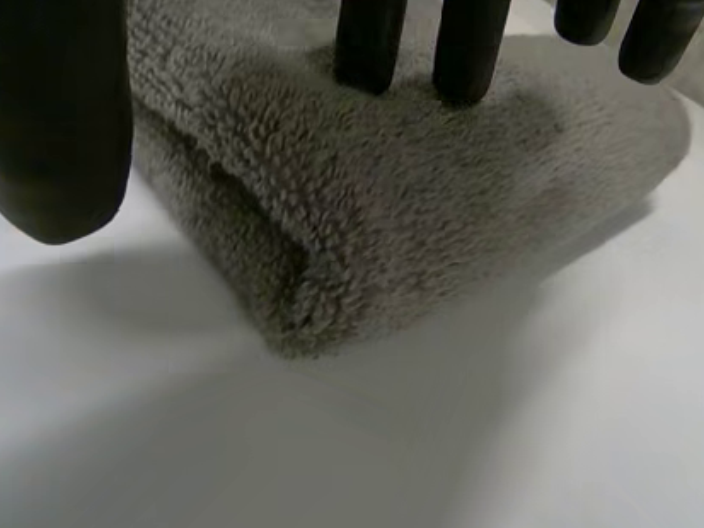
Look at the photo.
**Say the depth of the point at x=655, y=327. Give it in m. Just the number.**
0.313

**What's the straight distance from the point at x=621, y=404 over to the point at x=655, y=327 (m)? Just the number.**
0.059

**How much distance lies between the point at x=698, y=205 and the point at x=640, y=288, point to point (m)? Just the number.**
0.128

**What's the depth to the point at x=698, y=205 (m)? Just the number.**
0.418

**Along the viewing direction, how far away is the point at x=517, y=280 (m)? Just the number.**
0.301

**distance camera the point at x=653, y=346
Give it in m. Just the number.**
0.303

